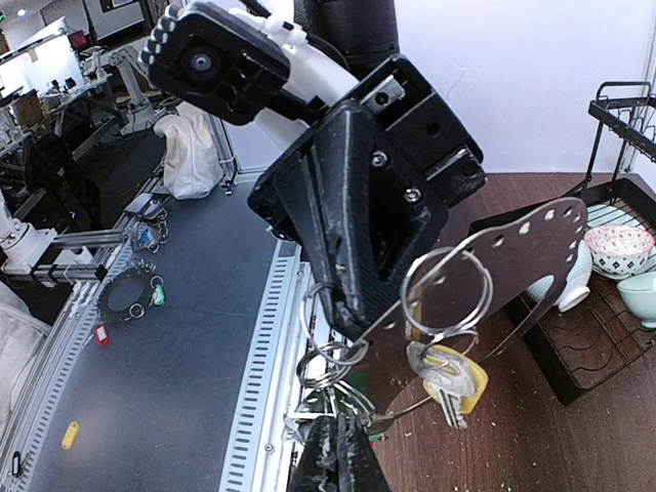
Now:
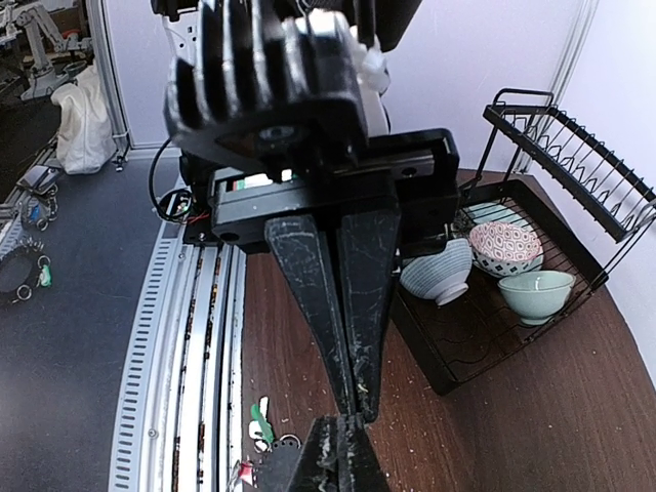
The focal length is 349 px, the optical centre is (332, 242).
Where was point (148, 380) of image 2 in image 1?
[266, 396]
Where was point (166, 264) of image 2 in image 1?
[284, 282]
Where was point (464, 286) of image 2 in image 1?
[586, 290]
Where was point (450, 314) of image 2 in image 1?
[573, 321]
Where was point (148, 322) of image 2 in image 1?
[267, 338]
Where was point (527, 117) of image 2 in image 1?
[630, 109]
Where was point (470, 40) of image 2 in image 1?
[560, 38]
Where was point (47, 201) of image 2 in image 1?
[157, 225]
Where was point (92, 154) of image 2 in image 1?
[201, 179]
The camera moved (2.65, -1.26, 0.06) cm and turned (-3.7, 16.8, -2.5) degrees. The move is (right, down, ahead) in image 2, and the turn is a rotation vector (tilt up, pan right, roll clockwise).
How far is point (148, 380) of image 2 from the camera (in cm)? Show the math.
Match in image 1: (266, 396)
Lens distortion: too large to triangulate
Depth ≈ 37.5 cm
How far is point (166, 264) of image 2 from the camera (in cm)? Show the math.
Match in image 1: (284, 282)
Lens distortion: too large to triangulate
Depth ≈ 49.9 cm
